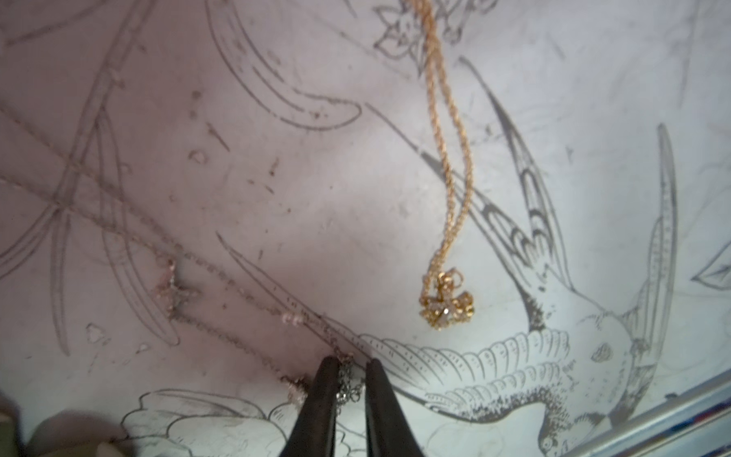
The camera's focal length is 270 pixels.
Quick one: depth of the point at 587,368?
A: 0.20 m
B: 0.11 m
B: 0.11 m
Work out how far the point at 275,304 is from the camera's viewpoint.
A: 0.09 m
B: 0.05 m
A: 0.09 m
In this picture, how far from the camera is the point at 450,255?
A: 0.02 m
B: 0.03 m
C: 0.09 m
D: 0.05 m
C: 0.09 m
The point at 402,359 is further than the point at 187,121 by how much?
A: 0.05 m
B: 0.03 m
B: 0.03 m
